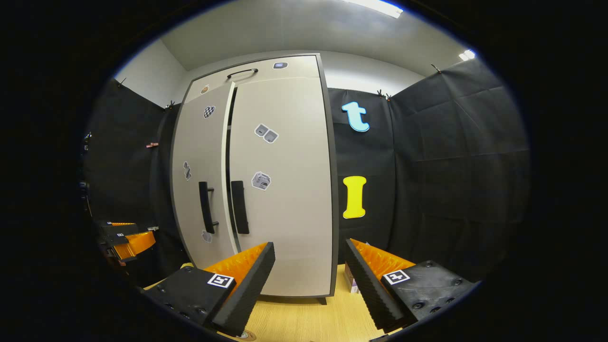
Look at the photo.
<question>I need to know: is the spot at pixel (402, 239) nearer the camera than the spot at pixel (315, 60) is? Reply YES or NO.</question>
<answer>NO</answer>
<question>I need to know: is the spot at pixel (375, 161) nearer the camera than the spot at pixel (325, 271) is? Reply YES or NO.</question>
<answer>NO</answer>
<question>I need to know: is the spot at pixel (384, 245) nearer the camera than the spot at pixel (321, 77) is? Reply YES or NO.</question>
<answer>NO</answer>
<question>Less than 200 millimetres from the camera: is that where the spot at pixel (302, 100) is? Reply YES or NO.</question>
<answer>NO</answer>
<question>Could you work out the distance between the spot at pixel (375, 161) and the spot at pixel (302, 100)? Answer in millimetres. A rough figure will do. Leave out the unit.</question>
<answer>837</answer>
